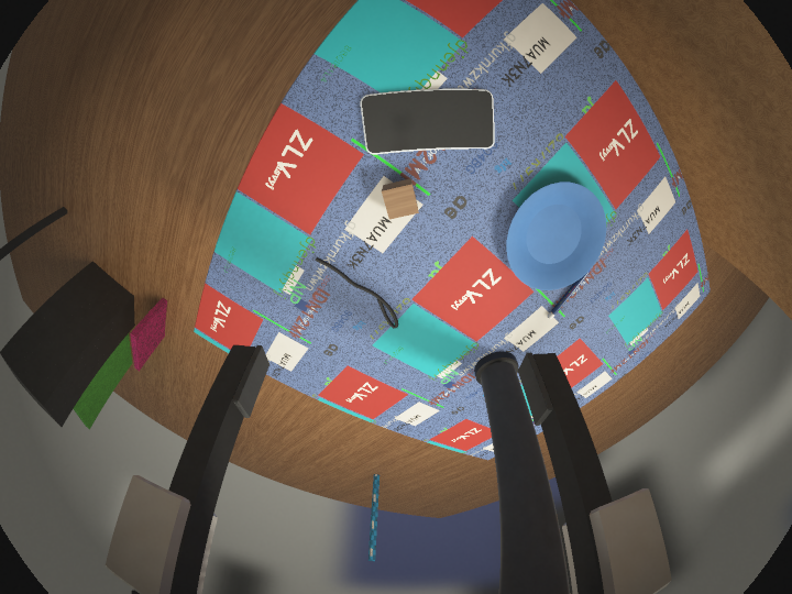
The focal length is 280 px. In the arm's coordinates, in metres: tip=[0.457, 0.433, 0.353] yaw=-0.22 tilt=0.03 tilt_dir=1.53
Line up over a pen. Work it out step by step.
Pen: at (565, 297)
Where the gripper would land: (399, 187)
Error right in the image: about 0.292 m
Error up in the image: about -0.163 m
Image right, in the arm's axes = (cos(yaw), sin(yaw)) = (cos(-0.22), sin(-0.22)) = (0.976, -0.218)
Image up, in the arm's axes = (-sin(yaw), cos(yaw)) = (0.218, 0.976)
Move = error right * image right + error up * image up = 0.292 * (0.976, -0.218) + (-0.163) * (0.218, 0.976) = (0.249, -0.223) m
Target = tip + move = (0.457, 0.433) + (0.249, -0.223) = (0.706, 0.210) m
Length of the move = sqrt(0.249^2 + (-0.223)^2) = 0.334 m
Lined up already (within 0.02 m)? 0.334 >= 0.02, so no
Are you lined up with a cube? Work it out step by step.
Cube: at (399, 199)
Where the gripper would land: (399, 187)
Error right in the image: about 0.000 m
Error up in the image: about -0.014 m
Image right, in the arm's axes = (cos(yaw), sin(yaw)) = (cos(-0.22), sin(-0.22)) = (0.976, -0.218)
Image up, in the arm's axes = (-sin(yaw), cos(yaw)) = (0.218, 0.976)
Move = error right * image right + error up * image up = 0.000 * (0.976, -0.218) + (-0.014) * (0.218, 0.976) = (-0.003, -0.014) m
Target = tip + move = (0.457, 0.433) + (-0.003, -0.014) = (0.454, 0.419) m
Length of the move = sqrt((-0.003)^2 + (-0.014)^2) = 0.014 m
Lined up (within 0.02 m)? 0.014 < 0.02, so yes
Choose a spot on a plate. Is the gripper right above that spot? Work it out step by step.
Plate: at (556, 235)
Where the gripper would land: (399, 187)
Error right in the image: about 0.236 m
Error up in the image: about -0.057 m
Image right, in the arm's axes = (cos(yaw), sin(yaw)) = (cos(-0.22), sin(-0.22)) = (0.976, -0.218)
Image up, in the arm's axes = (-sin(yaw), cos(yaw)) = (0.218, 0.976)
Move = error right * image right + error up * image up = 0.236 * (0.976, -0.218) + (-0.057) * (0.218, 0.976) = (0.218, -0.107) m
Target = tip + move = (0.457, 0.433) + (0.218, -0.107) = (0.675, 0.326) m
Length of the move = sqrt(0.218^2 + (-0.107)^2) = 0.243 m
Lined up (within 0.02 m)? 0.243 >= 0.02, so no
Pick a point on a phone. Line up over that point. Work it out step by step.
Phone: at (428, 120)
Where the gripper would land: (399, 187)
Error right in the image: about 0.032 m
Error up in the image: about 0.082 m
Image right, in the arm's axes = (cos(yaw), sin(yaw)) = (cos(-0.22), sin(-0.22)) = (0.976, -0.218)
Image up, in the arm's axes = (-sin(yaw), cos(yaw)) = (0.218, 0.976)
Move = error right * image right + error up * image up = 0.032 * (0.976, -0.218) + 0.082 * (0.218, 0.976) = (0.049, 0.073) m
Target = tip + move = (0.457, 0.433) + (0.049, 0.073) = (0.506, 0.506) m
Length of the move = sqrt(0.049^2 + 0.073^2) = 0.088 m
Lined up already (within 0.02 m)? 0.088 >= 0.02, so no
